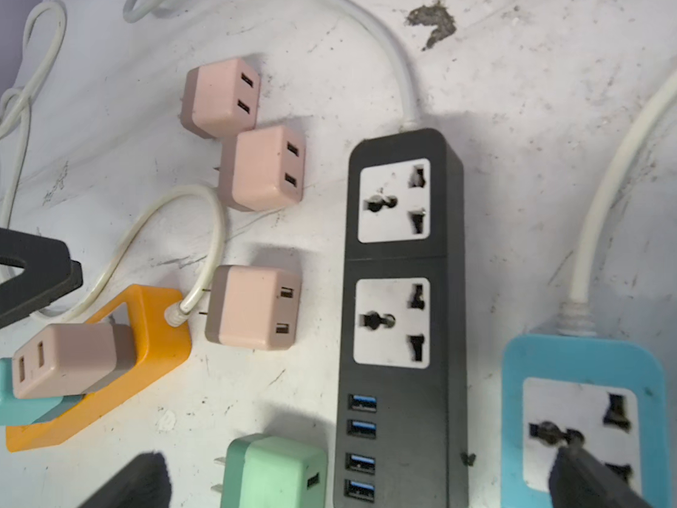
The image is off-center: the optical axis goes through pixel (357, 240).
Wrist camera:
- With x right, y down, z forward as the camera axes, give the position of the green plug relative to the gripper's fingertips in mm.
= (-36, 50, 96)
